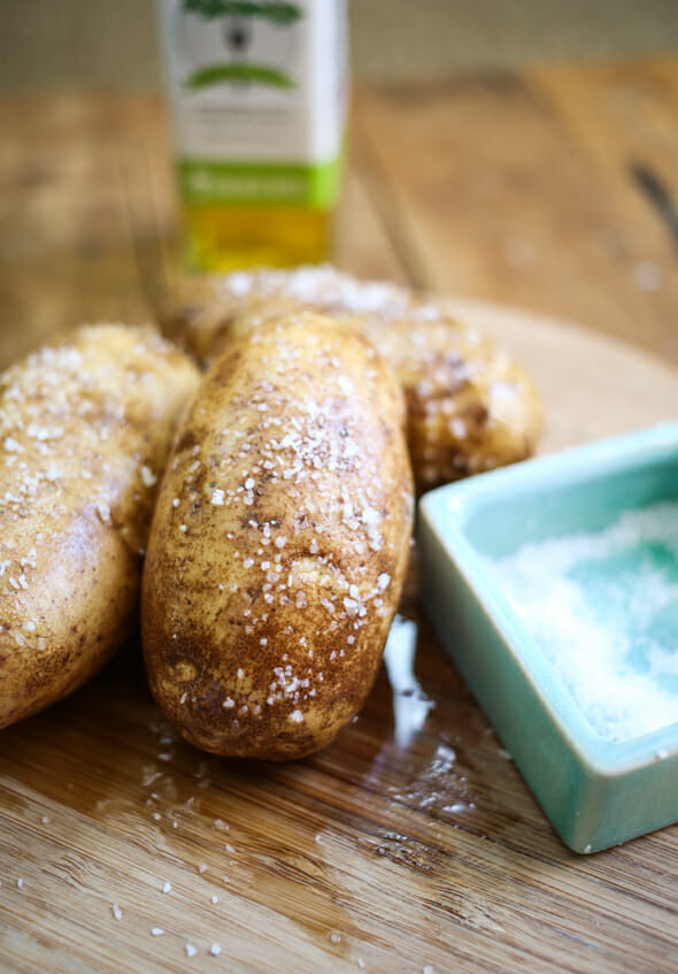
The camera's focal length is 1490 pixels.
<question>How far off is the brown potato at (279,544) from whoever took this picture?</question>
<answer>About 38cm.</answer>
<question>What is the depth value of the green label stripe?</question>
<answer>57cm or so.</answer>
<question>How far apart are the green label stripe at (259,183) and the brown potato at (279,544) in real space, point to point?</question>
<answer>Best guess: 23cm.</answer>
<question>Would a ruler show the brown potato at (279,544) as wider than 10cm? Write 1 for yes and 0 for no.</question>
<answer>0</answer>
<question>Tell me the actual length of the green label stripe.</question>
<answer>It's 6cm long.</answer>
